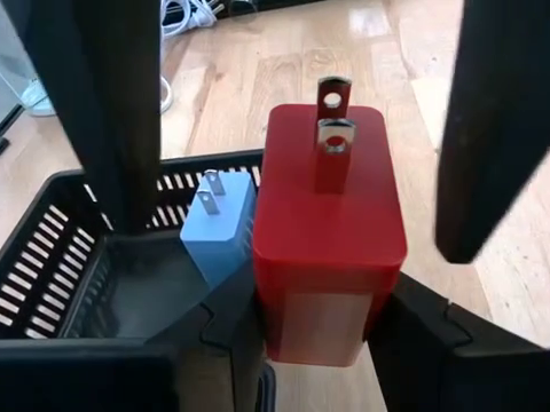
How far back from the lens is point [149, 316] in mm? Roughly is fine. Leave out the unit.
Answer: 209
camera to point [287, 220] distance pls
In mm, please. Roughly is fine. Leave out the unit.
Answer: 72
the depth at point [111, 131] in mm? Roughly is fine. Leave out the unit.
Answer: 65
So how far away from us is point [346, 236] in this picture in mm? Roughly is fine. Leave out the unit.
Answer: 70
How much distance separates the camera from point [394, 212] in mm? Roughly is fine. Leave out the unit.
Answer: 73
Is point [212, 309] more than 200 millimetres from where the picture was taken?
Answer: no
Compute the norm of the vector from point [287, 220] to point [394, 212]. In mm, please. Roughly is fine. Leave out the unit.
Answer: 21
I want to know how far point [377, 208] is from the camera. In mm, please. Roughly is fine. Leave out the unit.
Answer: 73
